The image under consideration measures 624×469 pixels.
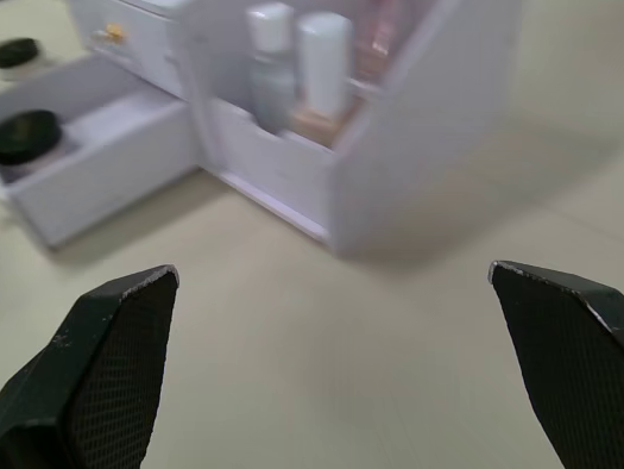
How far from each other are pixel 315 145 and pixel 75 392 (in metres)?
0.20

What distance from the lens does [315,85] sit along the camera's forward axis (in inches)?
9.51

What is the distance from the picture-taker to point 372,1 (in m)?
0.32

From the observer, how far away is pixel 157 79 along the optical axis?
0.31 meters

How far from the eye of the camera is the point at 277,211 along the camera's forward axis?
0.959 feet

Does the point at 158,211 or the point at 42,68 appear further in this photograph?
the point at 42,68

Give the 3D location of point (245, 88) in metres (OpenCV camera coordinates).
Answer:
(-0.044, -0.097, 0.311)

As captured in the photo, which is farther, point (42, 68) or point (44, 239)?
point (42, 68)

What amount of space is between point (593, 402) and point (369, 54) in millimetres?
267

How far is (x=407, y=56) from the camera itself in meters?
0.24

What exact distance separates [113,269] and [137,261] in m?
0.01

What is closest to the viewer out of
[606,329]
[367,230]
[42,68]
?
[606,329]

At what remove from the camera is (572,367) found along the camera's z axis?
0.246 feet

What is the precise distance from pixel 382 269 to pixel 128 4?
225 millimetres

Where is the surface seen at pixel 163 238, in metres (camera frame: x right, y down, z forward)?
(-0.095, 0.003, 0.297)

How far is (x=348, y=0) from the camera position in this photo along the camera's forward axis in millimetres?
332

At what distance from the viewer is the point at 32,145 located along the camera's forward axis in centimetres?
31.3

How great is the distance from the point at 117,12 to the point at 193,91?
0.264ft

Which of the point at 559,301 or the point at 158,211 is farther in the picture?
the point at 158,211

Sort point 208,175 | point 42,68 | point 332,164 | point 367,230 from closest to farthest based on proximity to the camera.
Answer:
1. point 332,164
2. point 367,230
3. point 208,175
4. point 42,68

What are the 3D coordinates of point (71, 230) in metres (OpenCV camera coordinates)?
(-0.156, -0.003, 0.298)

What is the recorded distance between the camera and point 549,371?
81mm

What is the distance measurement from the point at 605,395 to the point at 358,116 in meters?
0.19
